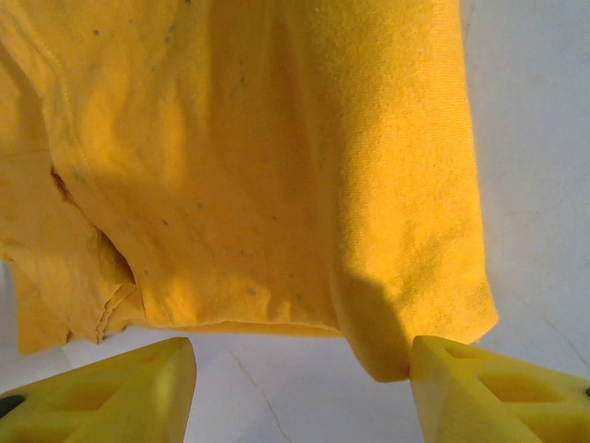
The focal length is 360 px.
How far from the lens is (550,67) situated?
0.091m

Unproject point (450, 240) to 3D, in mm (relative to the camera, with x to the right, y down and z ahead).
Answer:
(46, 6, 107)

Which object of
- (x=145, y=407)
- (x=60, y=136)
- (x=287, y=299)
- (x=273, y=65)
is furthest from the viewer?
(x=60, y=136)

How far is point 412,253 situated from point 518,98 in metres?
0.051

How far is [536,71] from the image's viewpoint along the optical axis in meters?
0.093

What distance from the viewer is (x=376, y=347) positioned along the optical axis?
11.0 cm

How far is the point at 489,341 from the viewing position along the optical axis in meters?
0.126

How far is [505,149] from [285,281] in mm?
90

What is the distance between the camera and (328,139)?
0.102 m

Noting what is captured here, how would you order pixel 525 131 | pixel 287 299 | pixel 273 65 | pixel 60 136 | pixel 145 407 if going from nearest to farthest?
pixel 145 407
pixel 525 131
pixel 273 65
pixel 287 299
pixel 60 136

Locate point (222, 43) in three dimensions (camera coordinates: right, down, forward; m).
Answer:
(-0.026, -0.064, 0.130)

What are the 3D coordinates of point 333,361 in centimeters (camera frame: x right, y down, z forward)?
(1.8, 6.7, 17.2)

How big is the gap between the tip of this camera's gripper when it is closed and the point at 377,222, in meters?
0.042

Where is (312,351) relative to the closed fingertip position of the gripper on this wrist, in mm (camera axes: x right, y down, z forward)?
(7, 29, 84)

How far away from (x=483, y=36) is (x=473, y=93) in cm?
1.5

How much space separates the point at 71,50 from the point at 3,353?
1.165 feet

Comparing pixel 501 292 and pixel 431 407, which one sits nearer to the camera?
pixel 431 407

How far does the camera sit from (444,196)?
105 mm

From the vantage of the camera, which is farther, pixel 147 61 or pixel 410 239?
pixel 147 61

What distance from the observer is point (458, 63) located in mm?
97

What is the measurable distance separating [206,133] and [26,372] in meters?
0.392

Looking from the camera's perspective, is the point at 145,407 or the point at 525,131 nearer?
the point at 145,407

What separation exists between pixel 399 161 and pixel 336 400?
134mm

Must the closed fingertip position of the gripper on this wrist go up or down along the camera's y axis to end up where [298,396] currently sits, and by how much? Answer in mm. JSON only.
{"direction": "down", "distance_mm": 61}

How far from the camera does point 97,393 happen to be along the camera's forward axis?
2.87 inches

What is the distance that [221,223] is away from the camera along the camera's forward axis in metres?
0.155

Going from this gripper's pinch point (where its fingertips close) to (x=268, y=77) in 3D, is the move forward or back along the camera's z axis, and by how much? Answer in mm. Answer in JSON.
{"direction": "forward", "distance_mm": 29}
